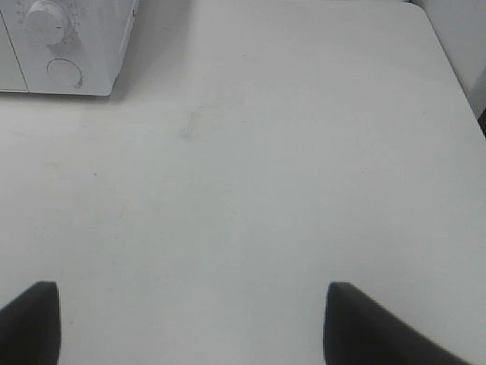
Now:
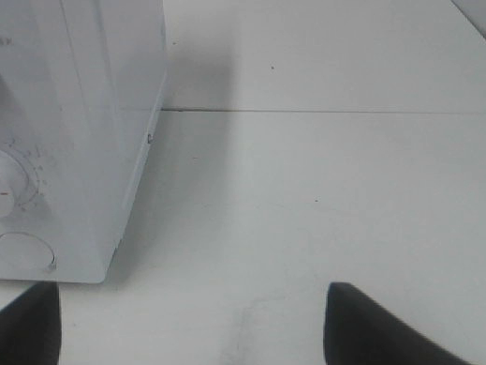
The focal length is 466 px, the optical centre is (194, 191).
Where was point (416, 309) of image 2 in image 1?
[290, 109]
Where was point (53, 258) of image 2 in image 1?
[81, 77]
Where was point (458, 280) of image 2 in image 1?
[318, 96]
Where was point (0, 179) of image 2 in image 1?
[57, 19]
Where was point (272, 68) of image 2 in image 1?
out of view
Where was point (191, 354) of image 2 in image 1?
[162, 130]
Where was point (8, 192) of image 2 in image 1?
[61, 27]
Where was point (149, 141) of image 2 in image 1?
[134, 14]
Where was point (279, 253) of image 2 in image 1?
[217, 84]
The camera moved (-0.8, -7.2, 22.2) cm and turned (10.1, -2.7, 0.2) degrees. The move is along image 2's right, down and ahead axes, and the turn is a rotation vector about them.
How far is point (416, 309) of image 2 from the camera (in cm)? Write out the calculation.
Same point in image 1: (290, 109)
Lens distortion: small
Without the rotation = (290, 109) rotated by (-10.1, 2.7, -0.2) degrees = (311, 191)
Disparity in y = 191 − 309 = -118 px
Pixels from centre = 191 − 191 = 0 px
Depth = (focal length × move down − pixels from centre × move ahead) / disparity = (466 × (-7.2) − 0 × 22.2) / (-118) = (-3355.2 − 0) / (-118) = -3355.2 / (-118) = 28.4 cm
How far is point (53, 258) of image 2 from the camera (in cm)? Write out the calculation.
Same point in image 1: (81, 77)
Lens distortion: small
Without the rotation = (81, 77) rotated by (-10.1, 2.7, -0.2) degrees = (106, 162)
Disparity in y = 162 − 258 = -96 px
Pixels from centre = 162 − 191 = -29 px
Depth = (focal length × move down − pixels from centre × move ahead) / disparity = (466 × (-7.2) − (-29) × 22.2) / (-96) = (-3355.2 − (-643.8)) / (-96) = -2711.4 / (-96) = 28.2 cm
